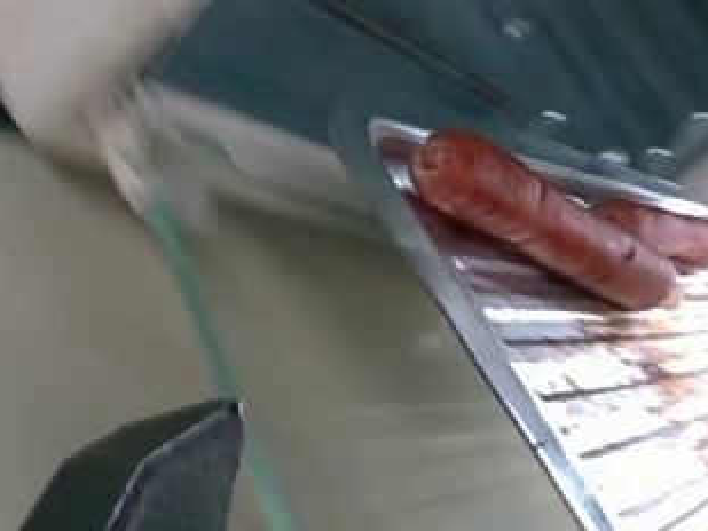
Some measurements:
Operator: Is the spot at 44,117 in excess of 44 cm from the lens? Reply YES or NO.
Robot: NO.
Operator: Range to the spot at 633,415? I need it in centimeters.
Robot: Around 22.3 cm.
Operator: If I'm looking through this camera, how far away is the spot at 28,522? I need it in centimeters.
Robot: Around 7.3 cm.
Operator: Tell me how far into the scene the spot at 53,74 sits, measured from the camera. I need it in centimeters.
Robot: Around 21.3 cm.
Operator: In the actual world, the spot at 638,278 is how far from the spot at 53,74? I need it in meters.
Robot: Around 0.153 m.
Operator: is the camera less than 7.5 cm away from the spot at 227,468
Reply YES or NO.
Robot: NO.
